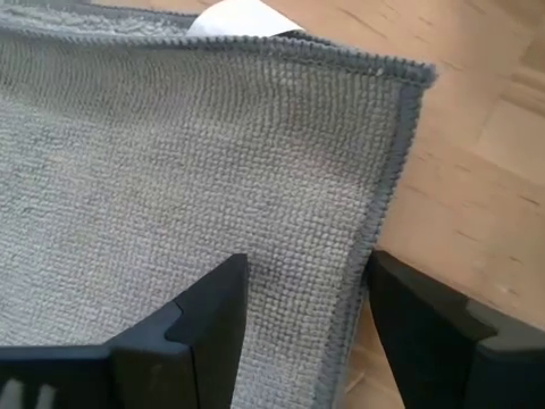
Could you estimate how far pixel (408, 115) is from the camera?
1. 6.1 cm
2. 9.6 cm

2. 9.6 cm

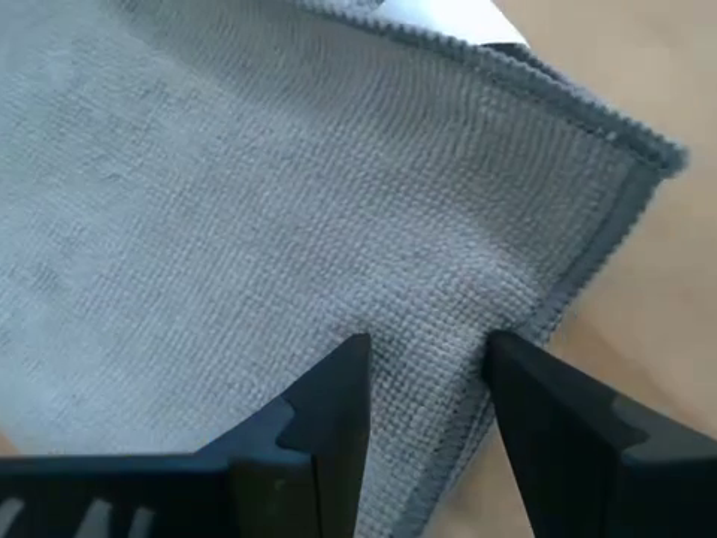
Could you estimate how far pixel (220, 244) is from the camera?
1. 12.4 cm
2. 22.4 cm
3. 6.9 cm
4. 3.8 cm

1. 12.4 cm

